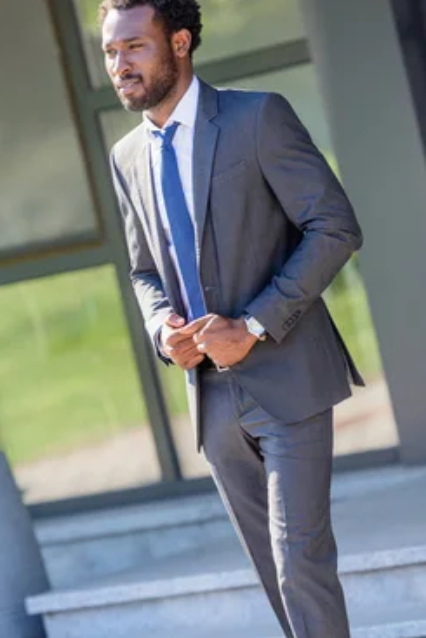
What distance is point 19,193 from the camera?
14.7 m

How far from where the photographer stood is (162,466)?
1439 cm

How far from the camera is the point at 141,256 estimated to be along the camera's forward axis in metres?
8.04

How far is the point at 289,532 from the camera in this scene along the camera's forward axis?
292 inches

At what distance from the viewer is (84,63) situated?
14.2 m

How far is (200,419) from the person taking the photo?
25.5 ft

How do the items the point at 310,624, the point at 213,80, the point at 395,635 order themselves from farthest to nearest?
the point at 213,80, the point at 395,635, the point at 310,624

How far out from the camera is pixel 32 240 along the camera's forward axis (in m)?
14.8

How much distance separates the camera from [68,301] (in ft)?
48.3

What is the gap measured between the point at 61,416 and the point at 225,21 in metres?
2.20

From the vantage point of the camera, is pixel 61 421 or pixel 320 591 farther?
pixel 61 421

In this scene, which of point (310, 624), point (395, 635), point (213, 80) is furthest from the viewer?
point (213, 80)

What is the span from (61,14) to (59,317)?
1.45m

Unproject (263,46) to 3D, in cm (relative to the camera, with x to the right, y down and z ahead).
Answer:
(21, -114, 1354)

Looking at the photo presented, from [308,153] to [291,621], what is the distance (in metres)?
1.08

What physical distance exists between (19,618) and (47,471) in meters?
3.05

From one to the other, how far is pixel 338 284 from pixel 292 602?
6173 millimetres

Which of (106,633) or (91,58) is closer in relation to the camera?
(106,633)

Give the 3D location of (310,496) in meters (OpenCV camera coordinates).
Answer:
(0.22, 0.41, 7.45)

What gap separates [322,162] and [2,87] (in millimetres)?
7257

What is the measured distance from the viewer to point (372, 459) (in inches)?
528

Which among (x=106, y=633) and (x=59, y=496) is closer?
(x=106, y=633)

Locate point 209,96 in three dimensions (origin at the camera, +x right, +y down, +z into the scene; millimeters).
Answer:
(-8, -523, 7651)
